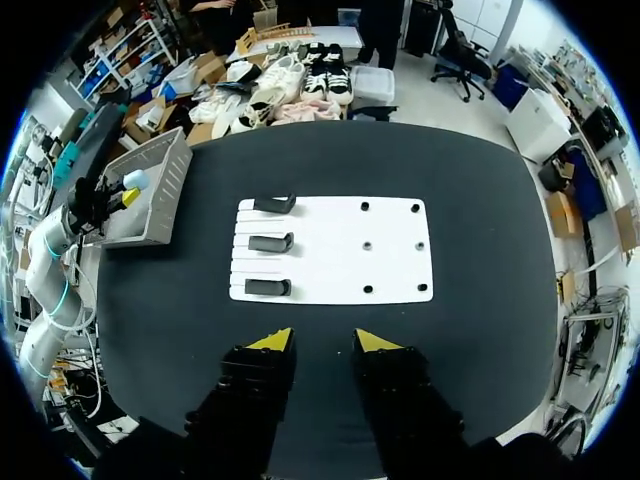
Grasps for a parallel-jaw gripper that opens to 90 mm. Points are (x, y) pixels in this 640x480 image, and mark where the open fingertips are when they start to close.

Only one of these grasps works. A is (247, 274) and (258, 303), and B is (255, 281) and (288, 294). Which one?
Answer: A

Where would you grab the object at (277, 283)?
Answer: [[270, 302], [272, 273]]

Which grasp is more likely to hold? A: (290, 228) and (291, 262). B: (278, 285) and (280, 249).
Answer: A

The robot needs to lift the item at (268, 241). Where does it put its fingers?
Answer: [[274, 260], [275, 232]]

